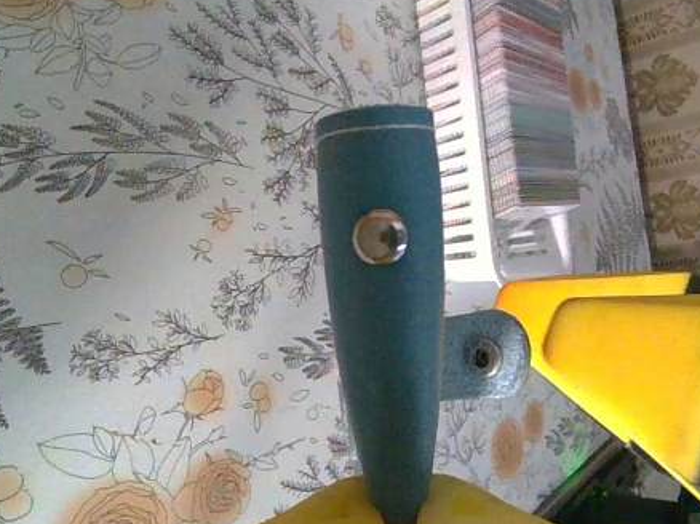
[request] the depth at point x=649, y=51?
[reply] about 68.0 centimetres
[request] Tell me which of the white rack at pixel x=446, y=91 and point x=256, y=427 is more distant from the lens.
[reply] the white rack at pixel x=446, y=91
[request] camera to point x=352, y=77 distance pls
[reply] about 32.7 centimetres
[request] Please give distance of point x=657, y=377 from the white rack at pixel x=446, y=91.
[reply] about 27.1 centimetres
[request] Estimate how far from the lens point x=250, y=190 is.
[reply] about 27.0 centimetres
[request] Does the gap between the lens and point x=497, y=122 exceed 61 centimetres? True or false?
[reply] false
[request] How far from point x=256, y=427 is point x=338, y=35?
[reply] about 19.7 centimetres
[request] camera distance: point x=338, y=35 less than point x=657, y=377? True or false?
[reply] false
